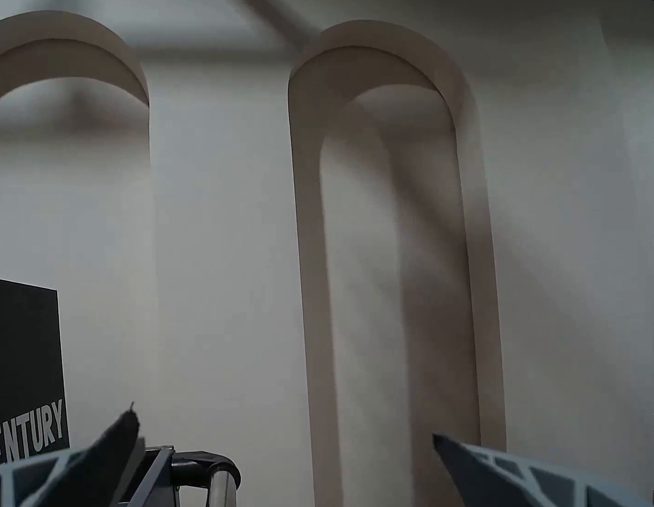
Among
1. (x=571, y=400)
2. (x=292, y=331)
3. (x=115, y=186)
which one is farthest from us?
(x=571, y=400)

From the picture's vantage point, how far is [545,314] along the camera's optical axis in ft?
5.97

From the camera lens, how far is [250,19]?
5.591 ft

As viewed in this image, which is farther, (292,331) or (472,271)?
(472,271)

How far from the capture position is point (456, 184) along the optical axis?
2035 mm

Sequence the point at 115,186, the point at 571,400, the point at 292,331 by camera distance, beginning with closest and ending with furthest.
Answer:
1. the point at 292,331
2. the point at 115,186
3. the point at 571,400

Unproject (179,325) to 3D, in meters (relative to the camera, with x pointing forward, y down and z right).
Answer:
(1.432, 0.229, -0.485)

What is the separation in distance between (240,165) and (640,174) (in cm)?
217.7

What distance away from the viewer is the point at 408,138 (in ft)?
6.61

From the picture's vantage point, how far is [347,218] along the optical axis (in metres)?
1.87

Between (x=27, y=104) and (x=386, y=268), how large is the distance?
1.55 m

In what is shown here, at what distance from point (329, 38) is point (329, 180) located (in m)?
0.57

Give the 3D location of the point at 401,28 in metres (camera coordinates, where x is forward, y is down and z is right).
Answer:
(1.891, -0.924, 0.306)

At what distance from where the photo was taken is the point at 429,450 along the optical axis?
5.855 feet

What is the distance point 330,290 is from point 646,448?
1.64 m

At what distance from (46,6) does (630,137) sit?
9.319 feet

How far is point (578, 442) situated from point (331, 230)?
1362 mm

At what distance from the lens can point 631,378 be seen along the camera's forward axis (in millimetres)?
1898

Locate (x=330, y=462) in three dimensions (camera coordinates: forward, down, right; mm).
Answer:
(1668, 809, 22)

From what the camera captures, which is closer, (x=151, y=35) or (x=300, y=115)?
(x=151, y=35)

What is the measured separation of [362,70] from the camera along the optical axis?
2.01 meters

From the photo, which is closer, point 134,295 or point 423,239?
point 134,295

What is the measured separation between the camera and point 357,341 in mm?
1787
